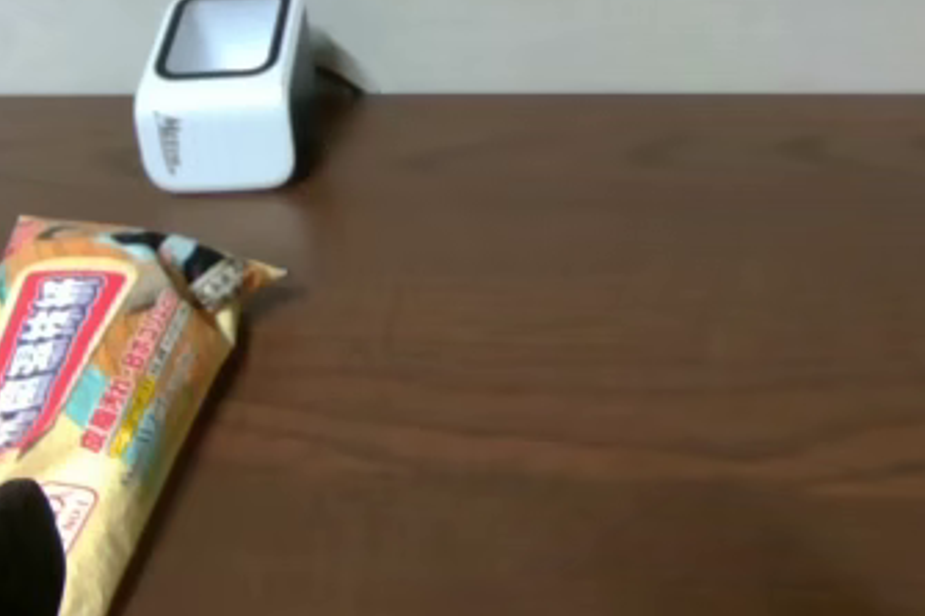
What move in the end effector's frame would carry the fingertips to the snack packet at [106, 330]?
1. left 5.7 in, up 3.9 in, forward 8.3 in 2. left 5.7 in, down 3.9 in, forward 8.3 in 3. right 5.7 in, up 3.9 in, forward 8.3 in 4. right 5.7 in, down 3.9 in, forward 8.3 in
2. left 5.7 in, down 3.9 in, forward 8.3 in
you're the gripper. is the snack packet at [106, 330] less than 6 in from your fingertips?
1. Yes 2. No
2. No
